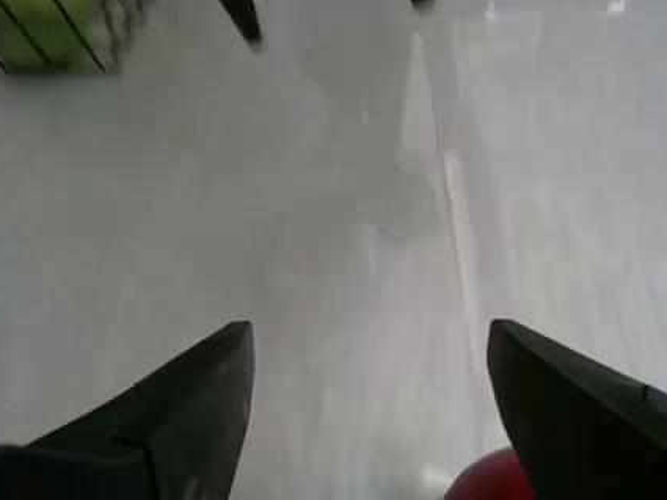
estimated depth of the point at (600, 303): 20.2 centimetres
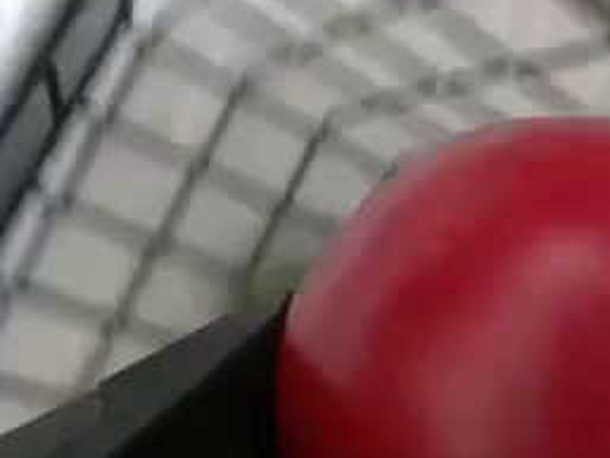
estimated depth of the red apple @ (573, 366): 6.6 centimetres
